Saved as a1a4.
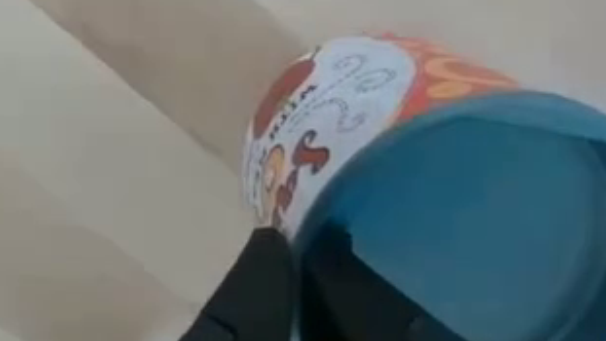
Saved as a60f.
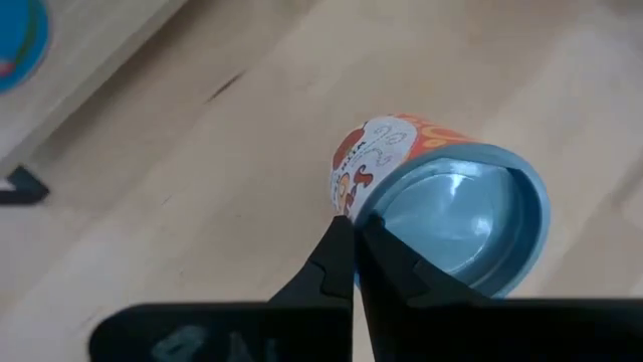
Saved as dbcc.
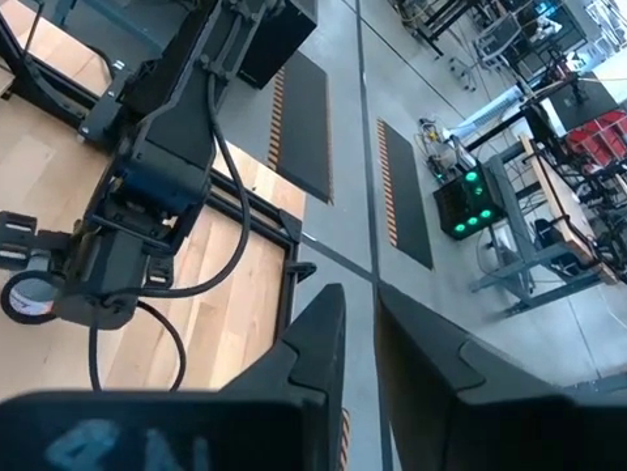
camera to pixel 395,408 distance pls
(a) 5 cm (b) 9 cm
(b) 9 cm
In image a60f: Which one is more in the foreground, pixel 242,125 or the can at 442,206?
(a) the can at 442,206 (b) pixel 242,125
(a) the can at 442,206
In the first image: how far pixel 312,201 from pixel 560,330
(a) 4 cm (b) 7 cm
(b) 7 cm
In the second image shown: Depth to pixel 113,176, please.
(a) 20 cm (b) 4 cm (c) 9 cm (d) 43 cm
(a) 20 cm
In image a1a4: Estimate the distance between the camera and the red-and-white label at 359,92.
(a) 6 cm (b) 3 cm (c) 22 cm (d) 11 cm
(d) 11 cm
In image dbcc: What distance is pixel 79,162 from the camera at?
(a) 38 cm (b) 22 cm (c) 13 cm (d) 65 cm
(d) 65 cm
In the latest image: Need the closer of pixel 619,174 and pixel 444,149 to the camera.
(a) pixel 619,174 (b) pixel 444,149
(a) pixel 619,174
